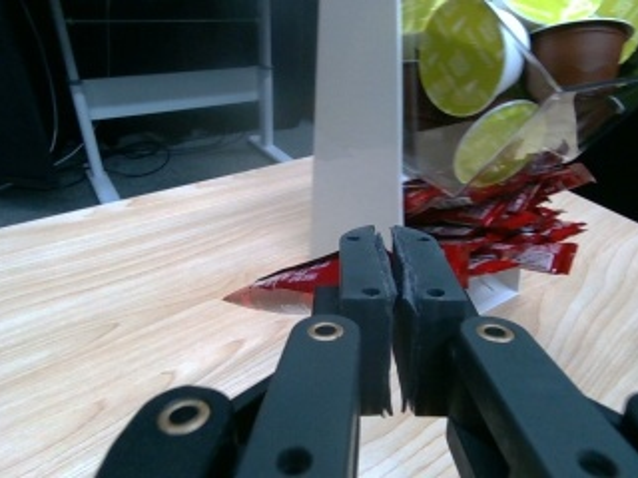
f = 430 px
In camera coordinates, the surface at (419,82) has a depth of 22.7 cm.
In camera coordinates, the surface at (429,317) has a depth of 7.7 cm.
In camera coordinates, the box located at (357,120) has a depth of 27.0 cm.
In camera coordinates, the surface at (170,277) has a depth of 36.3 cm.
